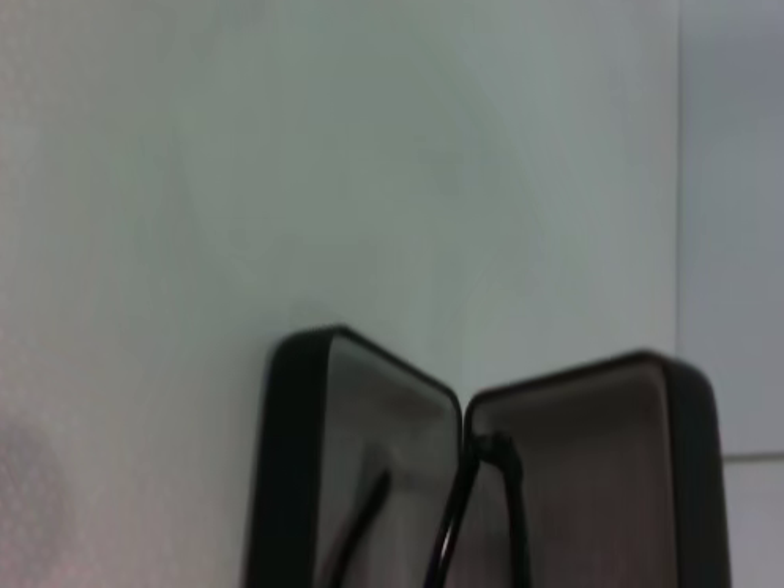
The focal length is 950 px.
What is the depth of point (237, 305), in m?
0.186
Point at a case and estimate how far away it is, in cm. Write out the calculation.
Location: (614, 437)
Edge pixels: (259, 457), (720, 457)
Size in the image = 720 - 259 = 461 px
Real size ≈ 9.0 cm
Distance from the camera = focal length · real size / size in the image = 950 · 9.0 / 461 = 18.5 cm
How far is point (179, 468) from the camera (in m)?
0.166
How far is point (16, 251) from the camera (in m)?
0.141
